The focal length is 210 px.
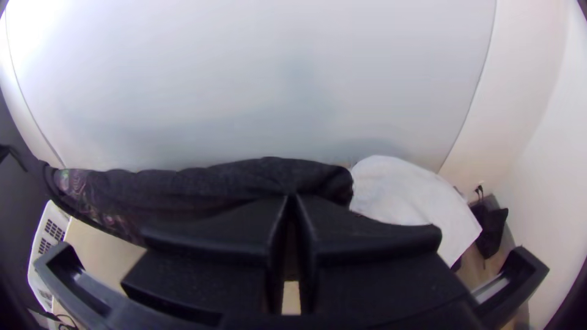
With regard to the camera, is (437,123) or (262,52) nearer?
(262,52)

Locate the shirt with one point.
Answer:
[245,177]

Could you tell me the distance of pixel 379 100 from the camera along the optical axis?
493 millimetres

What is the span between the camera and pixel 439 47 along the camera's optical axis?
0.39 meters

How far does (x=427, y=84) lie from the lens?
1.518 ft

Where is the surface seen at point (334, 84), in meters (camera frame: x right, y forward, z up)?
(0.092, 0.458, 0.127)

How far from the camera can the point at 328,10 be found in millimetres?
347

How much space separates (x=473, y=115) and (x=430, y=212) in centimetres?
51.2

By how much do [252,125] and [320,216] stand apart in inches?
18.92

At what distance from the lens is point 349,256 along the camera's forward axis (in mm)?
37

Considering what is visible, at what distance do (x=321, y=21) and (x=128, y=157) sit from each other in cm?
73.1

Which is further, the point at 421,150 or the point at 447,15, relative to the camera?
the point at 421,150

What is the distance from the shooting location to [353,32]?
0.38m

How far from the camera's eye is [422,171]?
33.5 centimetres

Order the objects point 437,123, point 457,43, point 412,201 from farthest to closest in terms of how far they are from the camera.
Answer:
point 437,123 → point 457,43 → point 412,201

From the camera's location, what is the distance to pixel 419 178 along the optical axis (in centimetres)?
32.1

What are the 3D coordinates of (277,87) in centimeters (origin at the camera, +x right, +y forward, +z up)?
(-3.6, 45.7, 11.8)

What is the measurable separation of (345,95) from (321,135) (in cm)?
13.1
